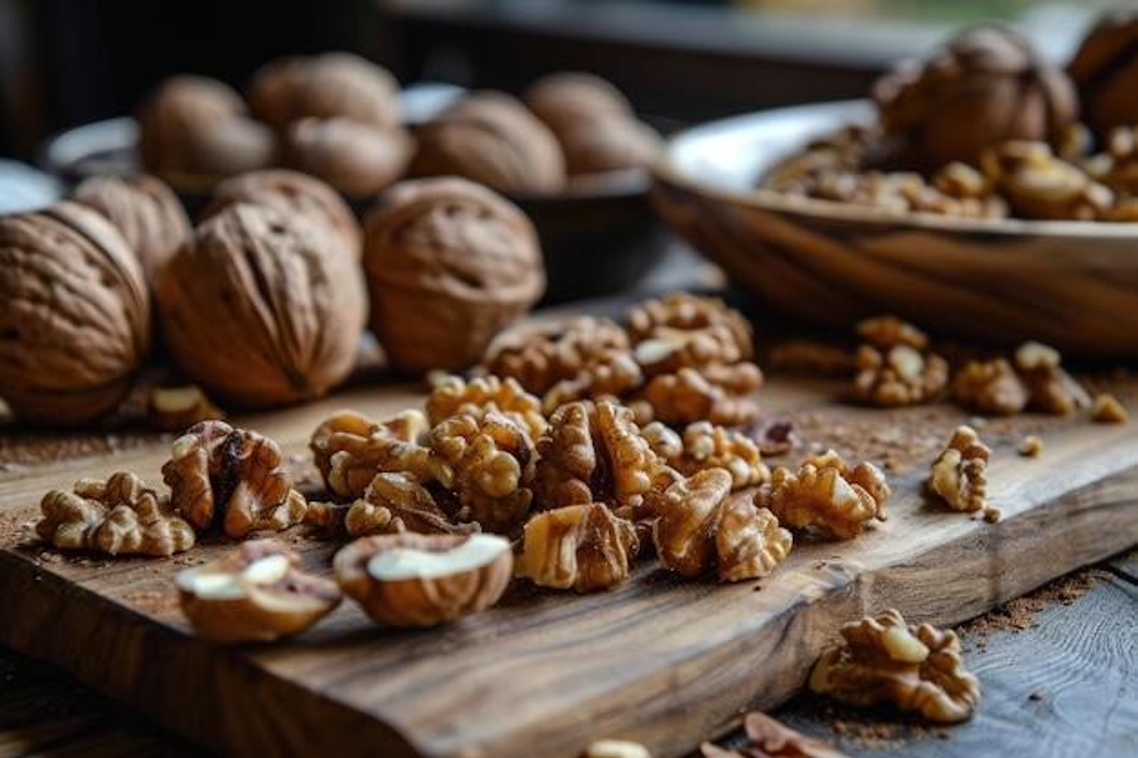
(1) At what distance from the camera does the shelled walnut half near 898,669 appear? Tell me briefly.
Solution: Maybe 349 millimeters.
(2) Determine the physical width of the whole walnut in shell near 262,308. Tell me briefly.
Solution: 39 millimeters
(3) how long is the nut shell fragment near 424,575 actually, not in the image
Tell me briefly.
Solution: It measures roughly 26 millimeters.
